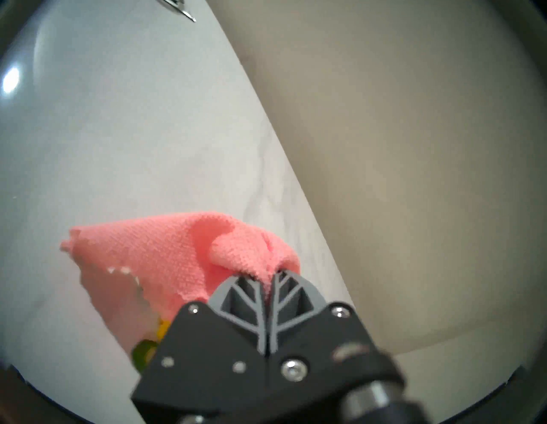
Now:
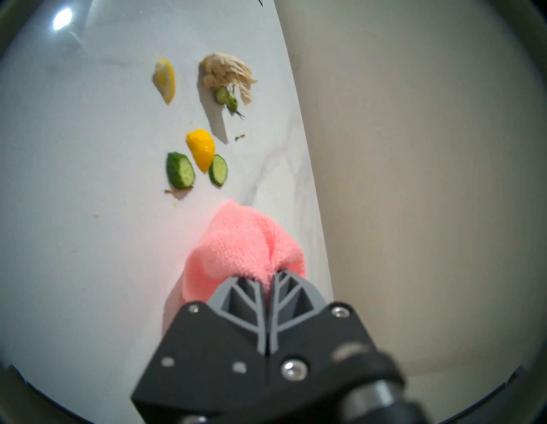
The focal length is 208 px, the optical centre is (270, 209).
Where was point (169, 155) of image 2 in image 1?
[133, 352]
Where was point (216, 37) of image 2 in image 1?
[137, 127]
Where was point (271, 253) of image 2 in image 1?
moved
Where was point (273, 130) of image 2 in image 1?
[243, 180]
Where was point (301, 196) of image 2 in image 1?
[292, 225]
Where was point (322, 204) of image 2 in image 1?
[317, 205]
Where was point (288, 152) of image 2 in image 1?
[266, 188]
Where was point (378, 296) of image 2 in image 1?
[393, 280]
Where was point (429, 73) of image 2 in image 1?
[395, 40]
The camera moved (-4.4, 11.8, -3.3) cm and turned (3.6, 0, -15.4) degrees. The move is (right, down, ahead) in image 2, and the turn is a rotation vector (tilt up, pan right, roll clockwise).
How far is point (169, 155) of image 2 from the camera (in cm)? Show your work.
Same point in image 1: (133, 352)
Lens distortion: too large to triangulate
Depth by eye ≈ 15.0 cm
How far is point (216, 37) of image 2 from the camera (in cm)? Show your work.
Same point in image 1: (137, 127)
Lens distortion: too large to triangulate
Depth by eye ≈ 24.5 cm
